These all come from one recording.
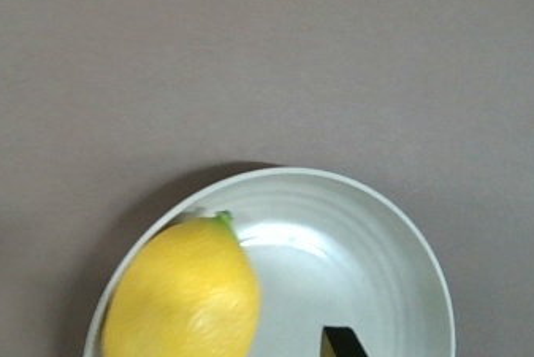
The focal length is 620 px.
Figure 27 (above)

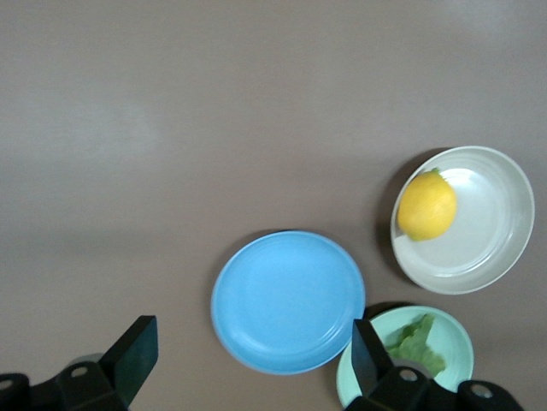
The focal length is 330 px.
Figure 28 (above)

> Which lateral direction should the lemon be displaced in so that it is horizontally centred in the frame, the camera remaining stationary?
Left
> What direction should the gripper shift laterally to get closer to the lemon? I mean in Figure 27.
Right
